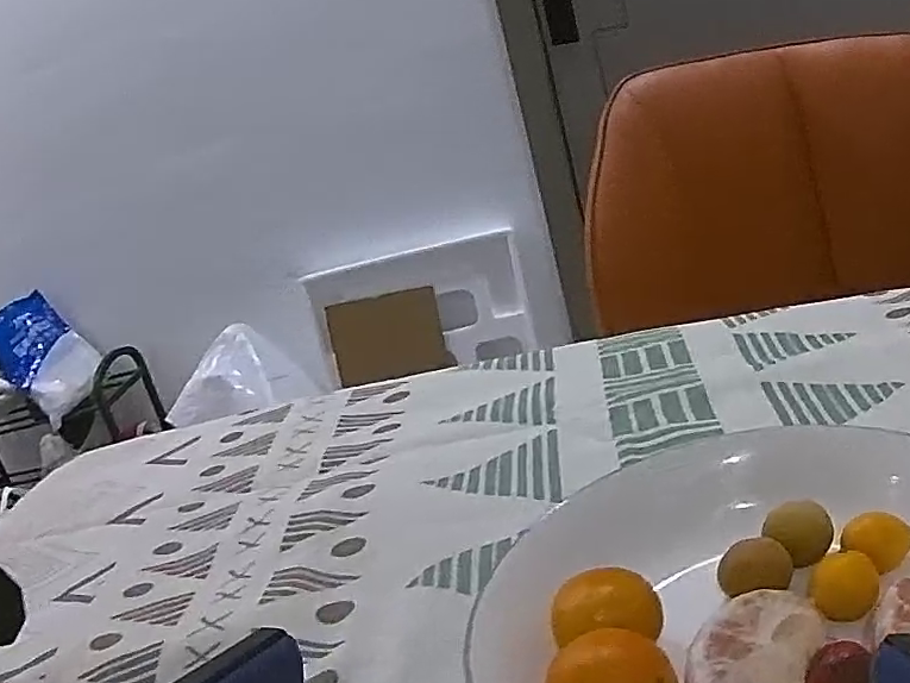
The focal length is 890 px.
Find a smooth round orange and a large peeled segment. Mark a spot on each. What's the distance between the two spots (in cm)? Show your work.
Smooth round orange: at (604, 597), depth ≈ 29.3 cm
Large peeled segment: at (750, 651), depth ≈ 27.7 cm
Gap across the image ≈ 4.9 cm
Depth gap = 29.3 − 27.7 = 1.6 cm
Distance = √(gap across the image² + depth gap²) = √(4.9² + 1.6²) = 5.2 cm
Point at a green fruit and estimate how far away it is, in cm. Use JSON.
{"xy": [803, 528], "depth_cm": 32.4}
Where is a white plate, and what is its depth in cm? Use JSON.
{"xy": [664, 518], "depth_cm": 35.4}
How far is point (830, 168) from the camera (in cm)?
80.3
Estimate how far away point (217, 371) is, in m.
1.678
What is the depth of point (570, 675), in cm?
26.4
